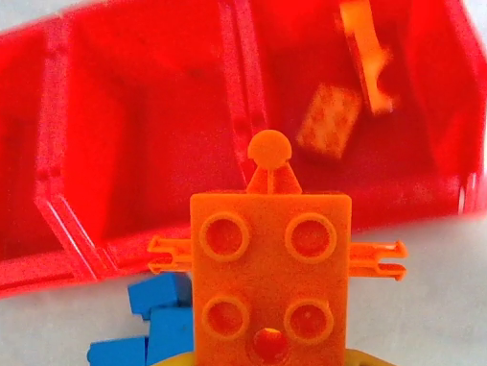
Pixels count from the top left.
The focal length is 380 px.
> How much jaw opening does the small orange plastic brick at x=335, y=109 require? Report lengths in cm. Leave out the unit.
3.3
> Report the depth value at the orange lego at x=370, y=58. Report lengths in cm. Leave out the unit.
24.6
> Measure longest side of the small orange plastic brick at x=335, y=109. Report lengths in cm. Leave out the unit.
4.8
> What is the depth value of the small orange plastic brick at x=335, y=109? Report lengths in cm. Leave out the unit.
26.1
